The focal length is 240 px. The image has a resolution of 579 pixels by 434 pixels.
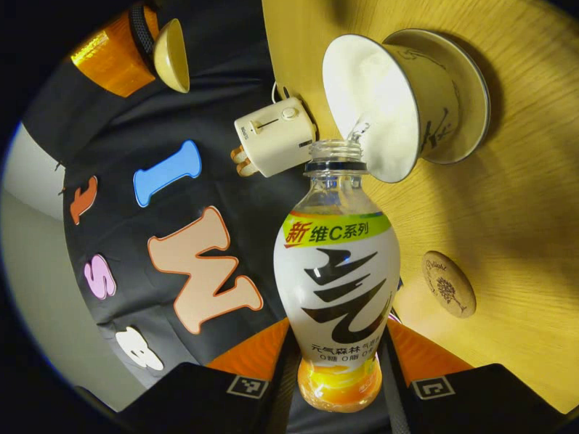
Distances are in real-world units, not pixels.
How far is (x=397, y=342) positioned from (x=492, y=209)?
4.58 inches

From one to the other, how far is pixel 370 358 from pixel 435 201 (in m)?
0.161

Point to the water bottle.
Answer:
(337, 279)

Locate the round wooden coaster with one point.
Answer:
(449, 294)

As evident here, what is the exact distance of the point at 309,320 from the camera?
3.46 inches

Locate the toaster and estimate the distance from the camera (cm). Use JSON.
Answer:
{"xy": [274, 136], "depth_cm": 44.1}

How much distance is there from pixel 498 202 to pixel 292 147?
0.421 meters

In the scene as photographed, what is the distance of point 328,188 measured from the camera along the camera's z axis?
95 millimetres

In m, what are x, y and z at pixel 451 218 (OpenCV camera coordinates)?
(0.137, 0.000, 0.164)

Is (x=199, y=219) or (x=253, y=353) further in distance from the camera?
(x=199, y=219)

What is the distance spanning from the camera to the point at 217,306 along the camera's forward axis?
2.044ft

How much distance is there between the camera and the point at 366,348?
0.293 feet

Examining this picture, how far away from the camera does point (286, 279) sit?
0.089 m

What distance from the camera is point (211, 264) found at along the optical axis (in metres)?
0.648

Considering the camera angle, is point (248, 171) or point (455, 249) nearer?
point (455, 249)

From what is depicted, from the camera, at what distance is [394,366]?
2.82 inches

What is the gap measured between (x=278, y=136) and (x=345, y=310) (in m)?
0.427

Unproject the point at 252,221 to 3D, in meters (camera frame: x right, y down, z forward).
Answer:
(-0.109, 0.015, 0.670)

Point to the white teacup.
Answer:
(385, 98)

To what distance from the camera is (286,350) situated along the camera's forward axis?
95 millimetres

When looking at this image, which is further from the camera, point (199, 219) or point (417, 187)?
point (199, 219)
